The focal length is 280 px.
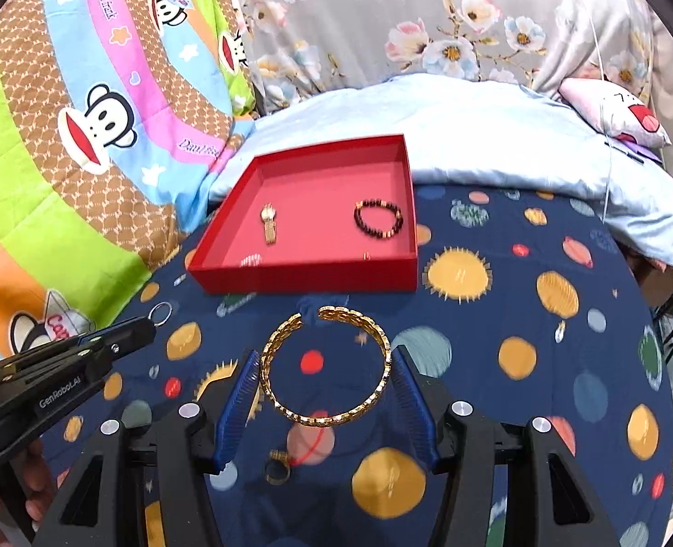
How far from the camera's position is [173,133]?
552 mm

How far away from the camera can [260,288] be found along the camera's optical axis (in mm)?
286

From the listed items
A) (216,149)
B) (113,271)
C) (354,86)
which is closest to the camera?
(113,271)

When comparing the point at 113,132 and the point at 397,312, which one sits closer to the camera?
the point at 397,312

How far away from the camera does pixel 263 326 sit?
0.860 ft

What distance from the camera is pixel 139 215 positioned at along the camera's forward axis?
428 mm

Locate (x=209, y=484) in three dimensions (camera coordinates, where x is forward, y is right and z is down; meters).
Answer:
(0.154, -0.093, 0.156)

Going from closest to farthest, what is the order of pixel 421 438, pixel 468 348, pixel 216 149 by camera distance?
pixel 421 438
pixel 468 348
pixel 216 149

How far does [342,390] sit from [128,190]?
20.18 inches

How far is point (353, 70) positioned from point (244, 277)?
3.504 feet

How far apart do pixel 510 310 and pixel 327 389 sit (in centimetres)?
17.1

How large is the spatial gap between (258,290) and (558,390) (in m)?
0.29

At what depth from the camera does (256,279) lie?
27.6cm

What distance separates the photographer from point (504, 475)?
124 millimetres

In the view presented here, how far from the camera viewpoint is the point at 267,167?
43.9 cm

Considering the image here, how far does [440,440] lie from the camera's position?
0.07 meters

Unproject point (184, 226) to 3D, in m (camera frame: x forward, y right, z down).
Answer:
(0.465, -0.277, -0.089)

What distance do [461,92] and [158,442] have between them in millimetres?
1105

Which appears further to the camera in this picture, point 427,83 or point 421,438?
point 427,83

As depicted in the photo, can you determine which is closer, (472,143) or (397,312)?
(397,312)

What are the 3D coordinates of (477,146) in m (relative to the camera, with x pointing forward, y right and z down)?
(0.426, 0.251, -0.225)

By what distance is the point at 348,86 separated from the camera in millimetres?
999

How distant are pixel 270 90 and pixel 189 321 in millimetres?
1121
